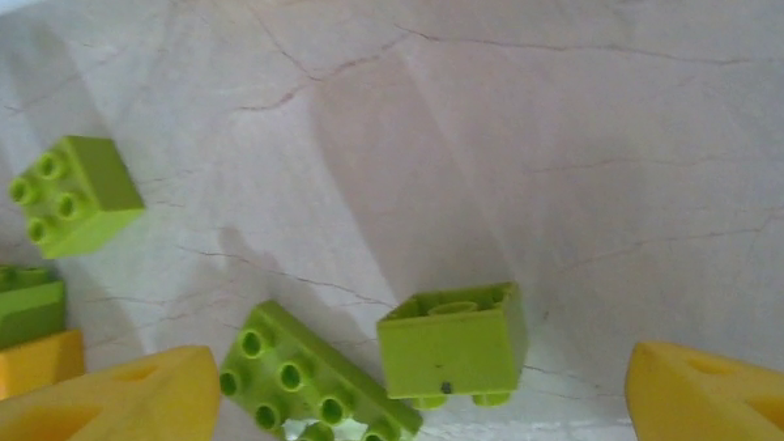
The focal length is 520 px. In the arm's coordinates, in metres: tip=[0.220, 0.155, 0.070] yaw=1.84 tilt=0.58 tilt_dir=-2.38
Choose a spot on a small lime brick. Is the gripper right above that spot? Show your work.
Small lime brick: pixel (452, 344)
Where the gripper would land: (455, 333)
Offset right in the image ≈ 0.000 m
Offset up in the image ≈ -0.003 m
Image right, in the arm's axes = (cos(yaw), sin(yaw)) = (cos(1.84), sin(1.84)) = (-0.266, 0.964)
Image up, in the arm's axes = (-sin(yaw), cos(yaw)) = (-0.964, -0.266)
Move = offset right × image right + offset up × image up = 0.000 × (-0.266, 0.964) + (-0.003) × (-0.964, -0.266) = (0.003, 0.001) m
Target = tip + move = (0.220, 0.155) + (0.003, 0.001) = (0.223, 0.156) m
Distance to move = √(0.003² + 0.001²) = 0.003 m
Lined up (within 0.02 m)? 0.003 < 0.02, so yes
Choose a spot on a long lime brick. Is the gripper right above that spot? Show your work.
Long lime brick: pixel (320, 405)
Where the gripper would land: (455, 333)
Offset right in the image ≈ -0.044 m
Offset up in the image ≈ -0.028 m
Image right, in the arm's axes = (cos(yaw), sin(yaw)) = (cos(1.84), sin(1.84)) = (-0.266, 0.964)
Image up, in the arm's axes = (-sin(yaw), cos(yaw)) = (-0.964, -0.266)
Move = offset right × image right + offset up × image up = -0.044 × (-0.266, 0.964) + (-0.028) × (-0.964, -0.266) = (0.039, -0.035) m
Target = tip + move = (0.220, 0.155) + (0.039, -0.035) = (0.259, 0.120) m
Distance to move = √(0.039² + (-0.035)²) = 0.052 m
Lined up (within 0.02 m)? 0.052 ≥ 0.02, so no
